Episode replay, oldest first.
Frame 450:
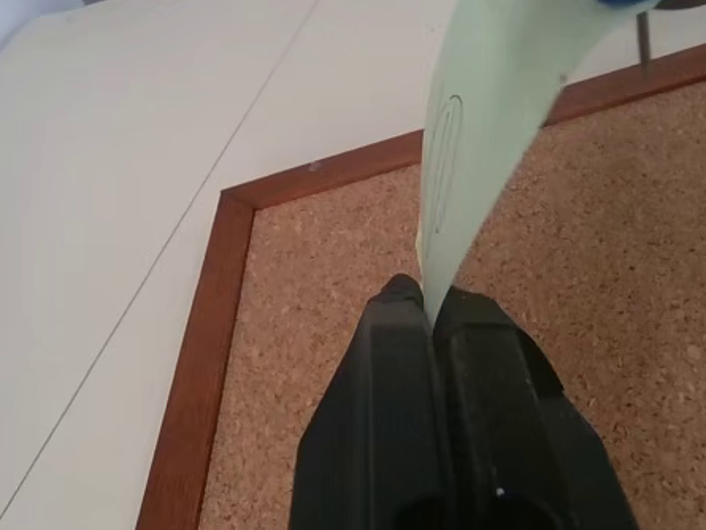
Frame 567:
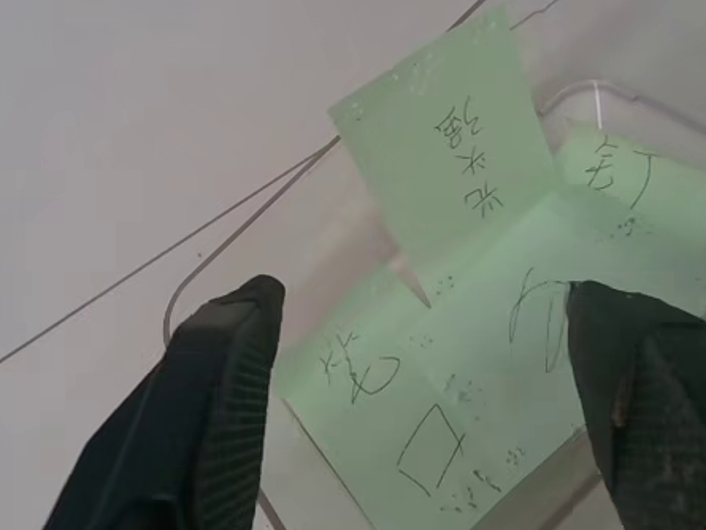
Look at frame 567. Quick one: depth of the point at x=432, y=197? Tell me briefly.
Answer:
Around 18.0 cm.
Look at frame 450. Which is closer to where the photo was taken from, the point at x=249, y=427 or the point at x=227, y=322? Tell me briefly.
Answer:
The point at x=249, y=427, I think.
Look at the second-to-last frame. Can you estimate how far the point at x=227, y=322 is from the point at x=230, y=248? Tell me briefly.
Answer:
Around 3.7 cm, point to point.
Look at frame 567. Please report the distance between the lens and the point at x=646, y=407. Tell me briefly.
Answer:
That's 7.3 cm.
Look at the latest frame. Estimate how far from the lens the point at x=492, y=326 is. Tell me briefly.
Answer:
Looks like 17.9 cm.
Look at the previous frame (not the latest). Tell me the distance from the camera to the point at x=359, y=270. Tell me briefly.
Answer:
Looks like 20.1 cm.
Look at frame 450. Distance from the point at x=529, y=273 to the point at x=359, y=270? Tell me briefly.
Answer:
My estimate is 5.4 cm.
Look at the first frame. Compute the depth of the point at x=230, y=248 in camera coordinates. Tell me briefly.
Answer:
23.2 cm, roughly.
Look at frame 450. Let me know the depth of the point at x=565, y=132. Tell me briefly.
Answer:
I'd estimate 20.8 cm.
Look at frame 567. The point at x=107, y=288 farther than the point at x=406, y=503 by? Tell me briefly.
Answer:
Roughly 9.4 cm farther from the camera.
